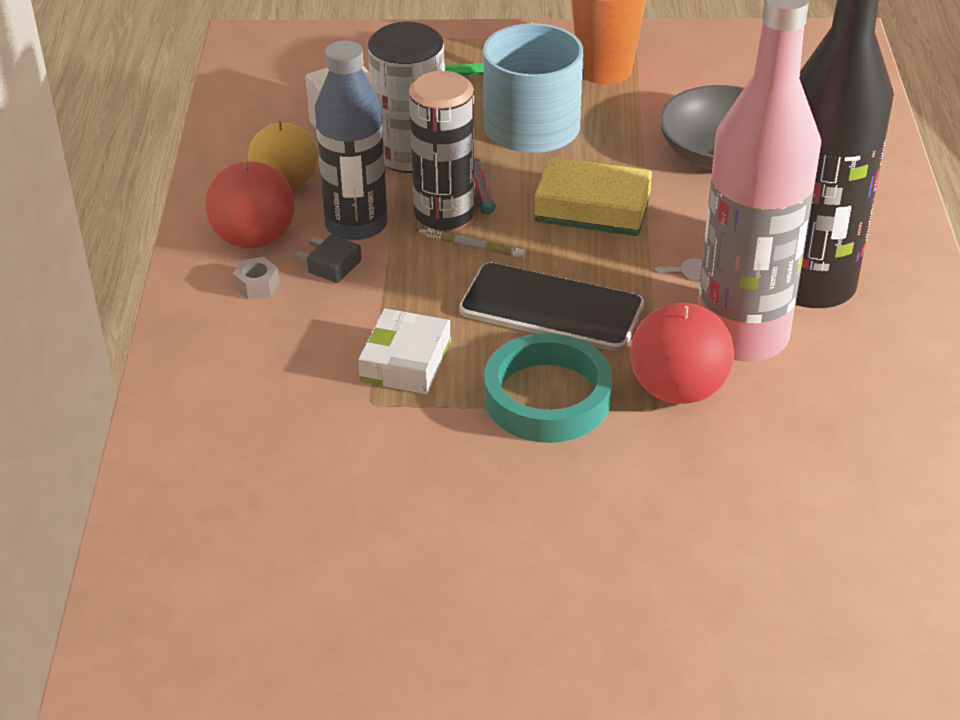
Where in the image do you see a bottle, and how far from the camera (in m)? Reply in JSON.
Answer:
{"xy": [350, 147], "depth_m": 1.347}

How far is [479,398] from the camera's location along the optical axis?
126.3 centimetres

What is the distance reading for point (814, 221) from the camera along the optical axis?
1.283m

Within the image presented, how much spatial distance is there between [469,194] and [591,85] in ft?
0.832

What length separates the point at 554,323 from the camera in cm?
131.5

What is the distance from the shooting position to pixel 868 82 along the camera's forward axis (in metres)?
1.209

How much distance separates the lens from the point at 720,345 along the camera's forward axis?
1217mm

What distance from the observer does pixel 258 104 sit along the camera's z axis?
1.570 m

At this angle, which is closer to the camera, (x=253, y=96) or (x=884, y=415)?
(x=884, y=415)

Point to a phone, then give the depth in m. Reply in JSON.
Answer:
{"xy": [552, 306], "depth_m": 1.331}

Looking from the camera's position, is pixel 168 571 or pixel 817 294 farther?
pixel 817 294

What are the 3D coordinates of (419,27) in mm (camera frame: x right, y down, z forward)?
(-53, -292, 1438)

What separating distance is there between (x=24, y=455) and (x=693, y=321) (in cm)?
77.2

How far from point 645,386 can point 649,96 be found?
1.432ft

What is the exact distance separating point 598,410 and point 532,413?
0.051m

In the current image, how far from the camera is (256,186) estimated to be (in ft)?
4.462

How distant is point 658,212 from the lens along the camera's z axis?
1.438 metres

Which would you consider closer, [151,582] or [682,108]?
[151,582]

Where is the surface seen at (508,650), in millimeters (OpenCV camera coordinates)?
(19, 192, 1083)
